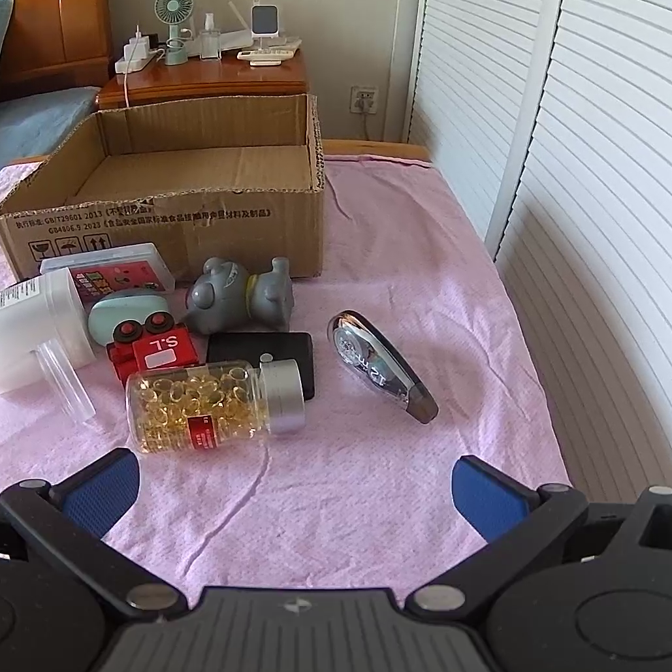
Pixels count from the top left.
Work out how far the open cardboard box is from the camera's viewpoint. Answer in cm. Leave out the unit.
31.7
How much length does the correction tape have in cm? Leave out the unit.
8.6
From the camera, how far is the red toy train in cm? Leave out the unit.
28.7
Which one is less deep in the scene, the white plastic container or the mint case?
white plastic container
